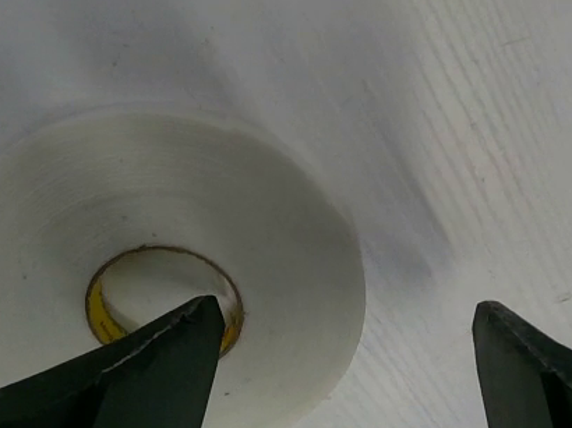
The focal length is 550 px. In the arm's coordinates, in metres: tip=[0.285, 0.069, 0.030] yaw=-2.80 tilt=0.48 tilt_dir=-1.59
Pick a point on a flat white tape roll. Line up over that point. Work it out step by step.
Flat white tape roll: at (154, 264)
Where the gripper would land: (338, 286)
Offset right in the image ≈ -0.051 m
Offset up in the image ≈ 0.011 m
Image right, in the arm's axes = (cos(yaw), sin(yaw)) = (cos(-2.80), sin(-2.80)) = (-0.942, -0.335)
Image up, in the arm's axes = (-sin(yaw), cos(yaw)) = (0.335, -0.942)
Move = offset right · image right + offset up · image up = -0.051 · (-0.942, -0.335) + 0.011 · (0.335, -0.942) = (0.052, 0.007) m
Goal = tip + move = (0.285, 0.069) + (0.052, 0.007) = (0.337, 0.076) m
Length of the move = √(0.052² + 0.007²) = 0.052 m
Lined up before the move (within 0.02 m)? 0.052 ≥ 0.02, so no
